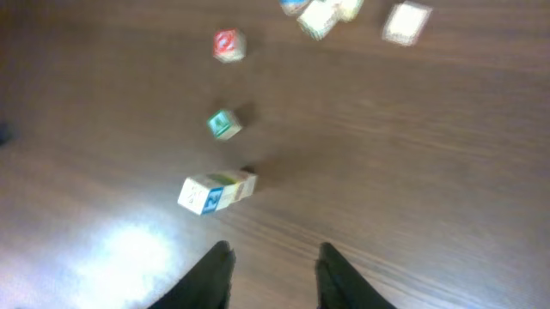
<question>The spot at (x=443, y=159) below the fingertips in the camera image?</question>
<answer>no</answer>
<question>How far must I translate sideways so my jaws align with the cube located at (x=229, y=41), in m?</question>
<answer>0.060 m to the left</answer>
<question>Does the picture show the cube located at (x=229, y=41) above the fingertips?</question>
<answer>yes</answer>
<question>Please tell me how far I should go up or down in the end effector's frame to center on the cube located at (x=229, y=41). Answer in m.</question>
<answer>0.053 m up</answer>
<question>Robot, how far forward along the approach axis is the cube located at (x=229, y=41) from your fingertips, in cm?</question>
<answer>33.3 cm</answer>
